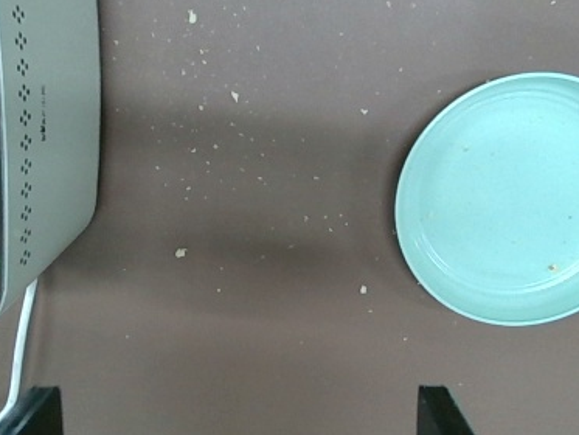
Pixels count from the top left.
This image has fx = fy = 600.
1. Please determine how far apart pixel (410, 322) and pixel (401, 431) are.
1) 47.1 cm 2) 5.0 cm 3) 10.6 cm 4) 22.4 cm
3
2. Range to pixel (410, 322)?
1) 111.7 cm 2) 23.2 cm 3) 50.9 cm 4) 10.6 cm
3
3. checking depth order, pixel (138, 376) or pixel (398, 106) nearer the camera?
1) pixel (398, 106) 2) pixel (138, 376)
1
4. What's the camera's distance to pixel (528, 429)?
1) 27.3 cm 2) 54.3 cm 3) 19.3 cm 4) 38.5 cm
2
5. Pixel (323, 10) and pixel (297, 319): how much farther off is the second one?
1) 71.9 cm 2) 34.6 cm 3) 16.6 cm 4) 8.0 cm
4
